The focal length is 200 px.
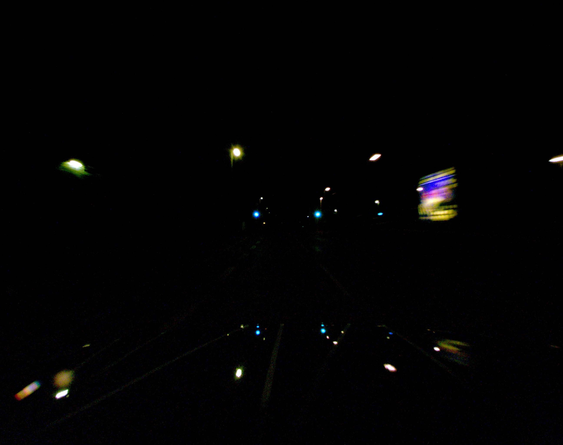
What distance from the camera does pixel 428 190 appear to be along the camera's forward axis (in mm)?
6514

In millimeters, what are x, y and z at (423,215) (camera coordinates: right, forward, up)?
(4877, 6842, 320)

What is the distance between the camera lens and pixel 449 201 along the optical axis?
18.7ft

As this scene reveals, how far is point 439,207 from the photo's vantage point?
6106 mm

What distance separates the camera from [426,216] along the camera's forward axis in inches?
263

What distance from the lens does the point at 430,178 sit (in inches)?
255

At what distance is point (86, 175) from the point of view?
17.1 m

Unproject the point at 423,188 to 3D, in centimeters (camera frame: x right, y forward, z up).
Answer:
(486, 683, 127)

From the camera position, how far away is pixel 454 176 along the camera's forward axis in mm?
5559

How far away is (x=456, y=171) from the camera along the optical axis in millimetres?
5547

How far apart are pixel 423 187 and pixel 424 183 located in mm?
126

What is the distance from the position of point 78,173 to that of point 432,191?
24226mm

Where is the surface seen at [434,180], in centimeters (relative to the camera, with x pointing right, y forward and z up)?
(484, 632, 141)

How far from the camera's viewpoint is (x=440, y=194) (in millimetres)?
6086

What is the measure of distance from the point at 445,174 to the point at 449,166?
27 centimetres
